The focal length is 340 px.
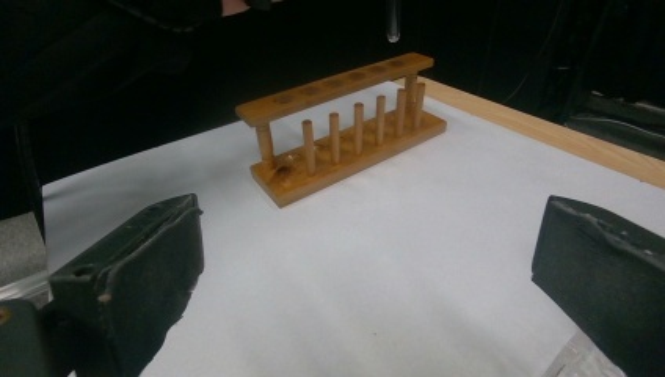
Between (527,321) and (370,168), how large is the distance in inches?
8.16

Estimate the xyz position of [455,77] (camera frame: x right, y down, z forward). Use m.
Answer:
(0.542, -0.482, 1.490)

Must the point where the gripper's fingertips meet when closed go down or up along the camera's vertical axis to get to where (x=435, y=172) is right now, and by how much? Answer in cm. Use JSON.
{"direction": "up", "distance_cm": 2.4}

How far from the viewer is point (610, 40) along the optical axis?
1.259 metres

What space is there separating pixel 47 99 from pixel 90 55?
5.2 cm

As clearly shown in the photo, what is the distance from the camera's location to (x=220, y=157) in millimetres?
417

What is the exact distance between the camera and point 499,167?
14.54 inches

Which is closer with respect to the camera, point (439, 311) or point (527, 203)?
point (439, 311)

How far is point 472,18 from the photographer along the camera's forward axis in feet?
4.369

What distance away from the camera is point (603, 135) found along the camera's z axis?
1.560 metres

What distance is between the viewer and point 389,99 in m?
0.518

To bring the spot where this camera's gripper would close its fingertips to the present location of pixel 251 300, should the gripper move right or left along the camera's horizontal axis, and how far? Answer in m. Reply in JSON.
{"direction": "left", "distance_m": 0.069}

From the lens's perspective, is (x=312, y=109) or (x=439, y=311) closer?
(x=439, y=311)

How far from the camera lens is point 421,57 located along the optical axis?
0.416 meters

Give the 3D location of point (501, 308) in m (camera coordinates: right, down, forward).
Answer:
(0.119, 0.084, 0.238)

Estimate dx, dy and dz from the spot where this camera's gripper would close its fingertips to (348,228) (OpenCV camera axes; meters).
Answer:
(0.007, 0.030, 0.197)

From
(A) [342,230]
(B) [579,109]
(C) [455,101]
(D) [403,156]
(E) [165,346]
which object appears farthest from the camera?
(B) [579,109]

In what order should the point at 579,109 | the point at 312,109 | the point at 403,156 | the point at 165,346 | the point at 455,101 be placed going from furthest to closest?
the point at 579,109
the point at 455,101
the point at 312,109
the point at 403,156
the point at 165,346

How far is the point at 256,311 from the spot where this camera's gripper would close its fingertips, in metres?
0.170

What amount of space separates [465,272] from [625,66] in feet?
6.951

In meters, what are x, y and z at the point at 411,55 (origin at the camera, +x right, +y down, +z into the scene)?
(0.099, -0.163, 0.421)

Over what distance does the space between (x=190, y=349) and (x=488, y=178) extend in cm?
31.2

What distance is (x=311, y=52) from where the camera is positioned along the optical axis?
720mm

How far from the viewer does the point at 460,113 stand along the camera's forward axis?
1.555 ft

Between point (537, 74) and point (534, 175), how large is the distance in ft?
4.113

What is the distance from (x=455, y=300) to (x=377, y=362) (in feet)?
0.242

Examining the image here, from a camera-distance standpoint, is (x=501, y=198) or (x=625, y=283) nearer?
(x=625, y=283)
